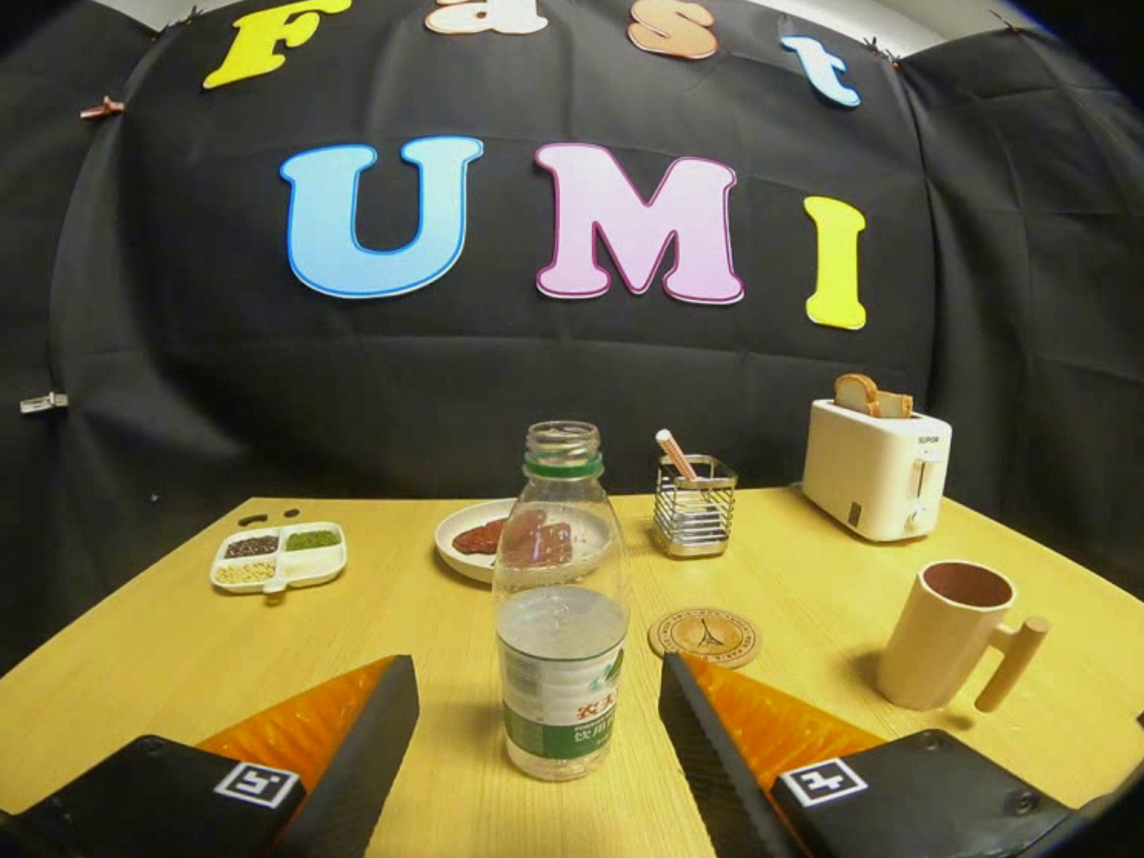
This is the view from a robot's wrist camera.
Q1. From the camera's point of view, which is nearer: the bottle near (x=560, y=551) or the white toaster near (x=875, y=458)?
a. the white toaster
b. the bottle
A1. b. the bottle

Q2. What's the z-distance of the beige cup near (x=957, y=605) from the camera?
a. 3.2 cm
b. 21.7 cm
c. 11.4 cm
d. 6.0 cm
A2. b. 21.7 cm

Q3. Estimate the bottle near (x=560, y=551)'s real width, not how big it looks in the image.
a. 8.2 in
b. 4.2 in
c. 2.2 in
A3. c. 2.2 in

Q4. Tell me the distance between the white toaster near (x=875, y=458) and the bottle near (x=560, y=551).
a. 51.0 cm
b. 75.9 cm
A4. a. 51.0 cm

